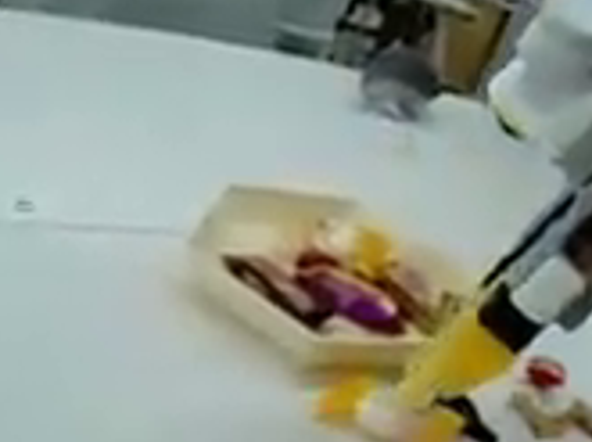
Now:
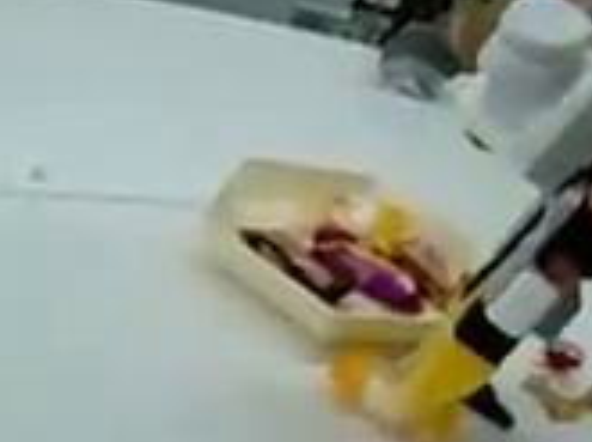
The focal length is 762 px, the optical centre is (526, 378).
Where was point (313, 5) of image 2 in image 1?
[296, 28]
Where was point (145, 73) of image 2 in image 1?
[128, 101]
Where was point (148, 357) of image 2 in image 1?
[134, 384]
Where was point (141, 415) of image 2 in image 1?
[128, 441]
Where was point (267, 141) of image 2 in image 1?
[249, 168]
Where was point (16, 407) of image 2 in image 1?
[5, 436]
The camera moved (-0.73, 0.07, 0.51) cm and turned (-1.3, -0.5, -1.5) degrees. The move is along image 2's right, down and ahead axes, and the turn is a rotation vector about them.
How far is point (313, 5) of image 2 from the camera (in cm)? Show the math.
Match in image 1: (296, 28)
Lens distortion: too large to triangulate
Estimated depth ≈ 214.9 cm
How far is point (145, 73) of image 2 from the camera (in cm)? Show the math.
Match in image 1: (128, 101)
Lens distortion: too large to triangulate
Estimated depth ≈ 64.9 cm
